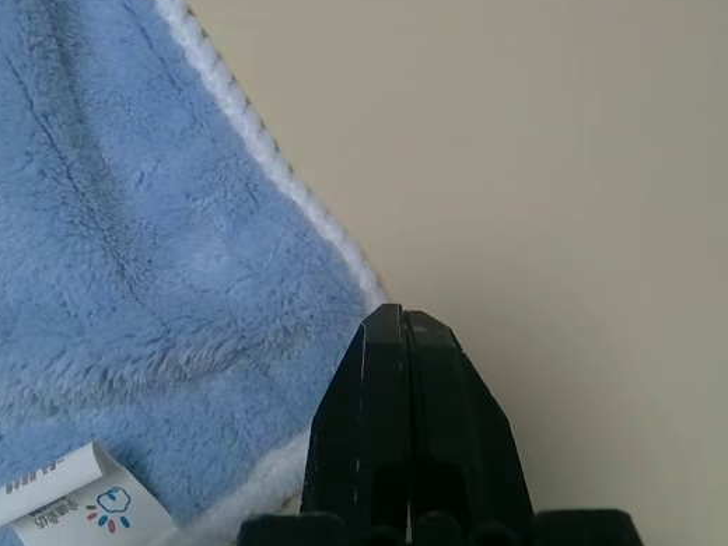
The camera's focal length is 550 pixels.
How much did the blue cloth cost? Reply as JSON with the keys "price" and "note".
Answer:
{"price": null, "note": "The photo doesn't show what the cloth cost, so I can't tell."}
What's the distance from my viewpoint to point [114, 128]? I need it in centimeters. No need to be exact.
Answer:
12
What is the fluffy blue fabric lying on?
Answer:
It is lying on a plain beige surface.
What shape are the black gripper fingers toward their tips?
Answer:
They taper toward narrow, blunt tips.
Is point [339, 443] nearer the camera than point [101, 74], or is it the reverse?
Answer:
point [339, 443]
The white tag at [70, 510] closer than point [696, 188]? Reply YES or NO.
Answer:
YES.
